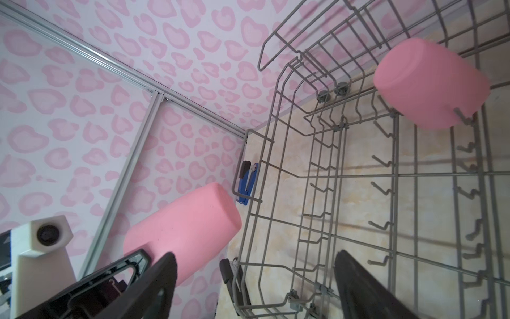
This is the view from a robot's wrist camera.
Which way should the camera turn, right or left, for the pink cup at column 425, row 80 to still be visible after whatever is at the centre of the current view has left the frame?
right
From the camera's view, which side of the gripper, right or left, is the same side the pink cup is on?
right
